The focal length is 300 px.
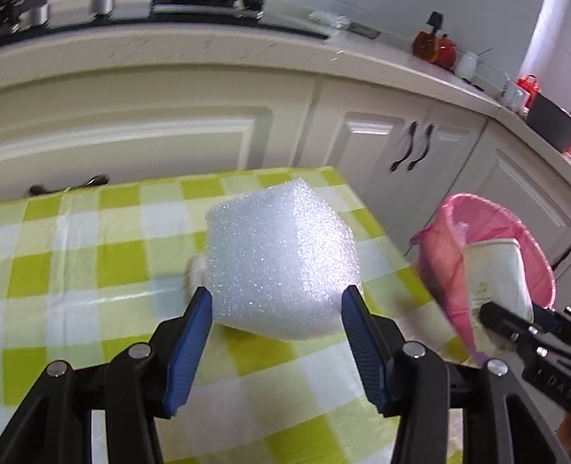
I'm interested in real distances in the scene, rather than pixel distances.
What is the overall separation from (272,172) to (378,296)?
0.244 m

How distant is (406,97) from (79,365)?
62.7cm

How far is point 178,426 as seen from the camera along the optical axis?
188 mm

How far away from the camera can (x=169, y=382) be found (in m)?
0.066

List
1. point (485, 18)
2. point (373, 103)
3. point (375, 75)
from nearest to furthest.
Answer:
point (375, 75) → point (373, 103) → point (485, 18)

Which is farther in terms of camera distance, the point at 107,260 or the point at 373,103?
the point at 373,103

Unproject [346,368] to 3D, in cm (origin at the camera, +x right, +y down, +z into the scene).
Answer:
(5.9, 13.0, 26.0)

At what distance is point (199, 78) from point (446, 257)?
0.385m

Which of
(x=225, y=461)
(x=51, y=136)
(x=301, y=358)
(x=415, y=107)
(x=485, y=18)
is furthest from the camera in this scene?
(x=485, y=18)

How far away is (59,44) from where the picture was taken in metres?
0.192

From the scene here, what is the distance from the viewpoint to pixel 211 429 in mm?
194

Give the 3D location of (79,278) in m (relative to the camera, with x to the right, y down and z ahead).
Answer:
(-0.211, 0.050, 0.250)

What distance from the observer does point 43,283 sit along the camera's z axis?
0.230 metres

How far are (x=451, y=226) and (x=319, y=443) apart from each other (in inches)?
11.61

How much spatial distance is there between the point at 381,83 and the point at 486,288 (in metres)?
0.357

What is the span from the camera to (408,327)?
30.8cm

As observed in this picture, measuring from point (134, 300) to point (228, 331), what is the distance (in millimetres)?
96

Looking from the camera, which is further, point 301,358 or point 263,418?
point 301,358

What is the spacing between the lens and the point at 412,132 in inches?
22.70

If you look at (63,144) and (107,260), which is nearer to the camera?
(107,260)

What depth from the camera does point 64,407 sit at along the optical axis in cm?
4.7

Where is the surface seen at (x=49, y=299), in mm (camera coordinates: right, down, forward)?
(-234, 70, 222)

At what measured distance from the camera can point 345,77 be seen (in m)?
0.410
